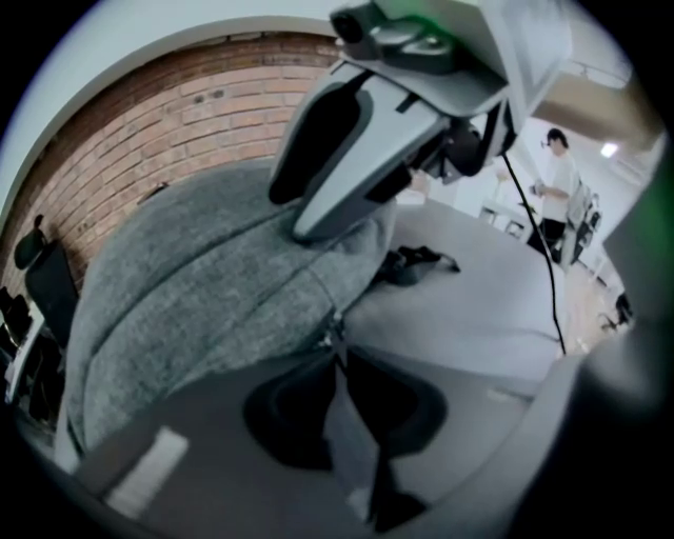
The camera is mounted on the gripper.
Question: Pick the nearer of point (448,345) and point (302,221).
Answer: Point (302,221)

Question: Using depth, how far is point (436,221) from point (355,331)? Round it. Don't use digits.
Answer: Seventeen inches

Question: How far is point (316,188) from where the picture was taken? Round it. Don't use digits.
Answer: Four inches

